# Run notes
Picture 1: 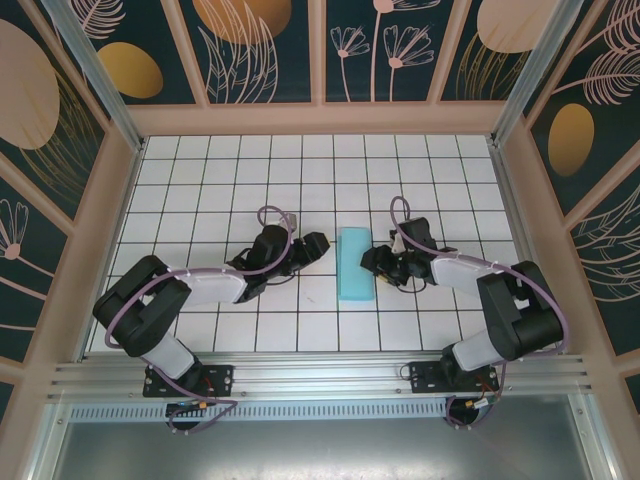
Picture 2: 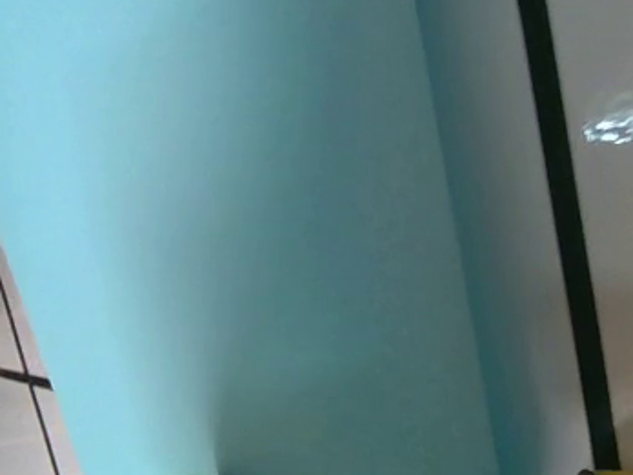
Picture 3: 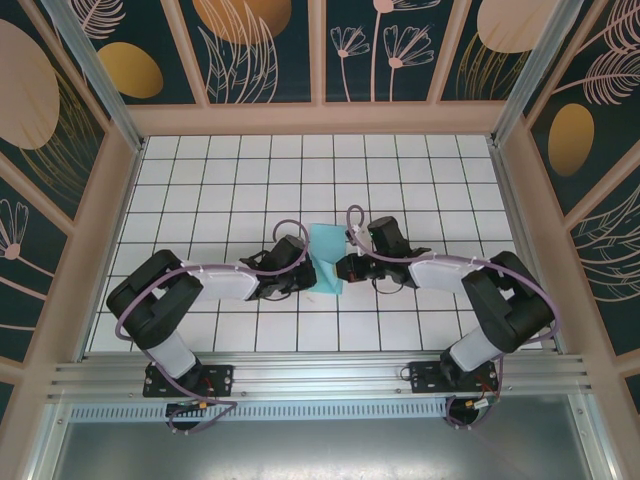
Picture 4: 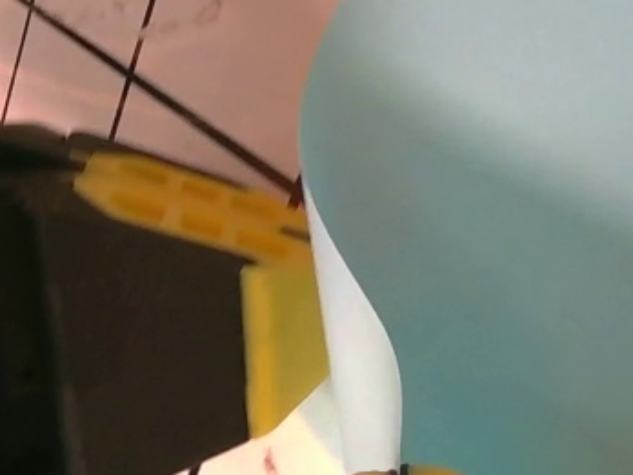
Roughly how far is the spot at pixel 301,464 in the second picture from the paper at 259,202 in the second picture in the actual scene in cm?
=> Around 3.2cm.
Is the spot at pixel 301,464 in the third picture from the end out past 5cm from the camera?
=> Yes.
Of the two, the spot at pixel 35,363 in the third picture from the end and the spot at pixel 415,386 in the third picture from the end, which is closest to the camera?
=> The spot at pixel 415,386 in the third picture from the end.
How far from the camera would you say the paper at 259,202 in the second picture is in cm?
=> Around 7.9cm.
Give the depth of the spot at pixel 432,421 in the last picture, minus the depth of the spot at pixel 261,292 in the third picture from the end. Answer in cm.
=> 5.7cm.
